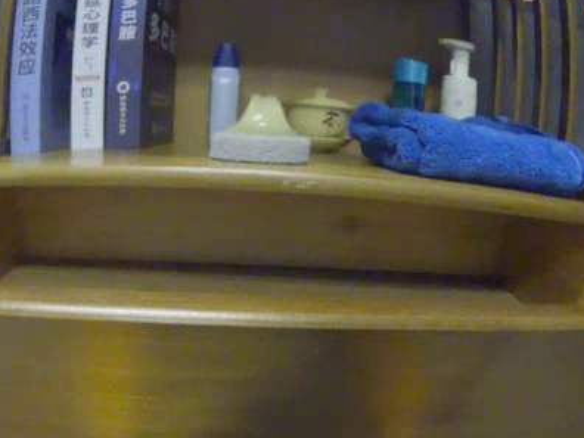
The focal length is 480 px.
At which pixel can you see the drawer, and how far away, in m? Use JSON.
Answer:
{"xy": [248, 390], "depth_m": 0.117}

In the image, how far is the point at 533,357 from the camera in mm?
125

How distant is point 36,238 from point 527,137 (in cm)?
44.8

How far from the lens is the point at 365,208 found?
0.449 m

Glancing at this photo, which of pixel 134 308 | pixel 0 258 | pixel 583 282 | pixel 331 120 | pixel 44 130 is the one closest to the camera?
pixel 134 308

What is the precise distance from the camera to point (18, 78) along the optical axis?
0.402 meters

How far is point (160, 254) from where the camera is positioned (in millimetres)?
437

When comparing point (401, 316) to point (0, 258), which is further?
point (0, 258)

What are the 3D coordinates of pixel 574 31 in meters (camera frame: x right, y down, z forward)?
(0.272, -0.224, 0.379)

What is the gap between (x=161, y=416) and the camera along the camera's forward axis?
0.117 meters

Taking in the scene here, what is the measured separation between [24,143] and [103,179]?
21.5cm

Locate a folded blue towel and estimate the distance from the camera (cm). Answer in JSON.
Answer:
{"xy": [477, 149], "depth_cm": 33.7}

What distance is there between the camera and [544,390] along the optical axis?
0.129 meters

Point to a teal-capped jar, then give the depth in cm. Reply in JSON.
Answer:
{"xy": [409, 81], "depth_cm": 54.5}

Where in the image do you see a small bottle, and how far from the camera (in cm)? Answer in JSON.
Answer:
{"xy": [224, 86], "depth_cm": 51.2}

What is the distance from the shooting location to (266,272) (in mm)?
442

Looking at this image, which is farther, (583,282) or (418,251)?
(418,251)

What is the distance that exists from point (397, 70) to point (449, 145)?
26.4 cm

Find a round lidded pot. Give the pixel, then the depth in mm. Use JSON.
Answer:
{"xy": [320, 115], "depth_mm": 515}

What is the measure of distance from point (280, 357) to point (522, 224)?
41.1 centimetres

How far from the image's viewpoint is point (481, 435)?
0.130 meters

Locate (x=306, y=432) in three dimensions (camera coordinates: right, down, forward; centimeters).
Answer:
(0.5, 6.8, 12.2)
